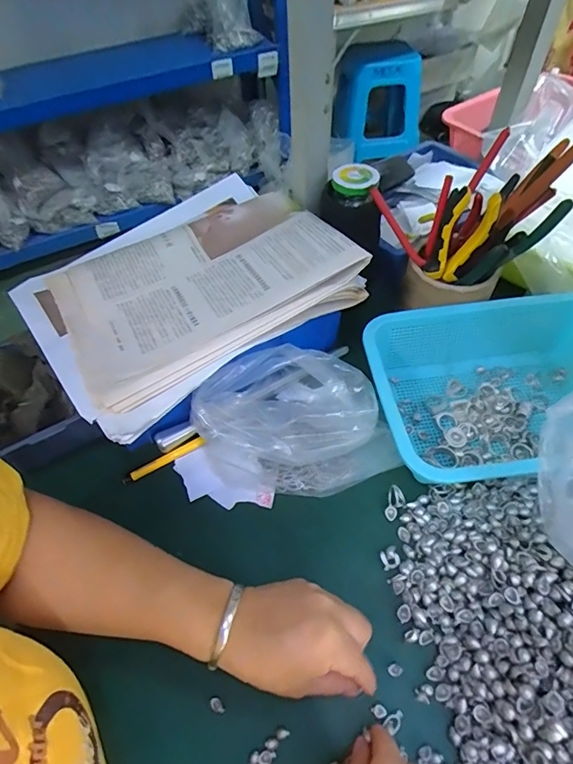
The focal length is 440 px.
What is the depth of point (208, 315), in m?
0.434
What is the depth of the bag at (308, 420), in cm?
43.9
